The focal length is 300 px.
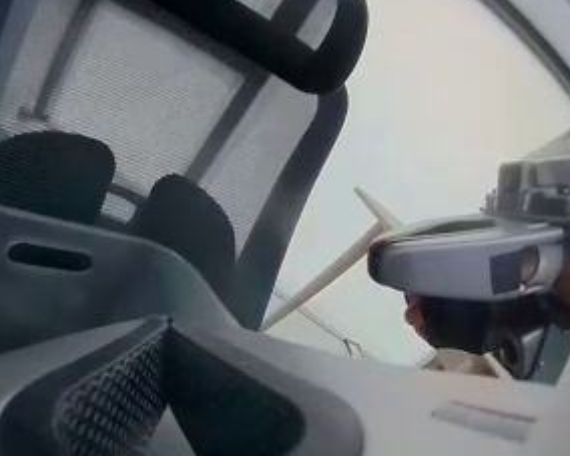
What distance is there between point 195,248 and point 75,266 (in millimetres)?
141

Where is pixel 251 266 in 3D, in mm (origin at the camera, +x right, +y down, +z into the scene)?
(-42, 51, 407)

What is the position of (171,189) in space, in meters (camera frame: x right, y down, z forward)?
(-0.120, -0.040, 0.310)

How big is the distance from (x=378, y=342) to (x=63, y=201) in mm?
1779

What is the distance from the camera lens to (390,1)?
111.0 centimetres

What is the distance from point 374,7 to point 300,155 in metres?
1.10

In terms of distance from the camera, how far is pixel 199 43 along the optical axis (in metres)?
0.30

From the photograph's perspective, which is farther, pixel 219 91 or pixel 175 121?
pixel 219 91

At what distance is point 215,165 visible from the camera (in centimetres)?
35.0

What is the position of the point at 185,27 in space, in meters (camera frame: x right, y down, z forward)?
(-0.099, -0.230, 0.286)

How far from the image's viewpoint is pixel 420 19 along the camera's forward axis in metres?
1.14

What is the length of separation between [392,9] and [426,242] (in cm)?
136.7

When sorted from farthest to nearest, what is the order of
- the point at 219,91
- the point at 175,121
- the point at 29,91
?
1. the point at 219,91
2. the point at 175,121
3. the point at 29,91

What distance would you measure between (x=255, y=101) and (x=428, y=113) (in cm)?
117.4

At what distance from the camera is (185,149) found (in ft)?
1.04

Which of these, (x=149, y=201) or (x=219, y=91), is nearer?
(x=149, y=201)

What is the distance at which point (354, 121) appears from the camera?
50.97 inches

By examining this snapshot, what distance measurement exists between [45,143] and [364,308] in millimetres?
1633

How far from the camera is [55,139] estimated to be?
8.49 inches

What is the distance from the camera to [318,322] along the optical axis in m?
1.64

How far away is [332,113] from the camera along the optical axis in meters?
0.46

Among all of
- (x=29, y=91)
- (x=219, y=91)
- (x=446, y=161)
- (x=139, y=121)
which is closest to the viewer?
(x=29, y=91)

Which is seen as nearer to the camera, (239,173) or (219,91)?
(219,91)
